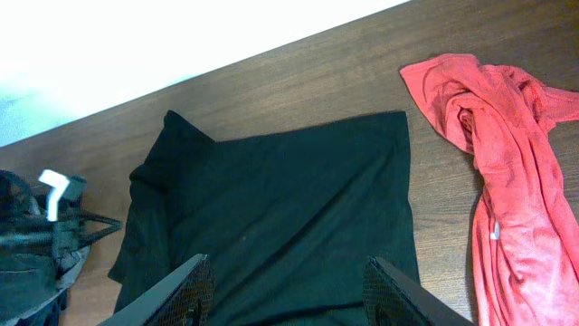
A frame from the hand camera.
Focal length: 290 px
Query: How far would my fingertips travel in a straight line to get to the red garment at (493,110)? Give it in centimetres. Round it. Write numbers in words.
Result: Forty-five centimetres
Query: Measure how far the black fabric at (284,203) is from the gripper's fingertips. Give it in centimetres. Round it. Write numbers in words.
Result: Forty-two centimetres
